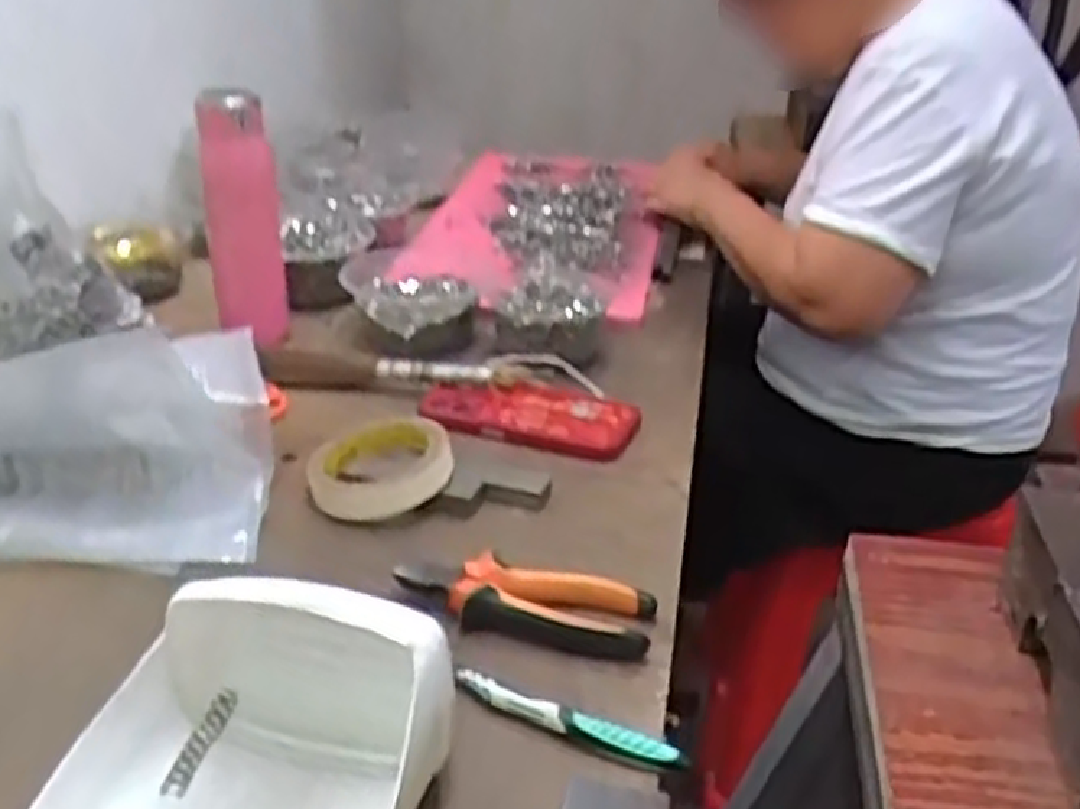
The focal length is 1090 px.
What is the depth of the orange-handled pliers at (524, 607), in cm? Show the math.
Edges: (395, 566), (653, 619)
Real span across the line of sight ~ 15.3 cm
Span in pixels = sqrt((653 - 395)**2 + (619 - 566)**2) = 263 px
Distance = focal length * real span / span in pixels = 1090 * 15.3 / 263 = 63.4 cm
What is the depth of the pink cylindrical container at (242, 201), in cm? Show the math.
Edges: (237, 87), (260, 345)
Real span across the line of sight ~ 22.6 cm
Span in pixels = sqrt((260 - 237)**2 + (345 - 87)**2) = 259 px
Distance = focal length * real span / span in pixels = 1090 * 22.6 / 259 = 95.1 cm
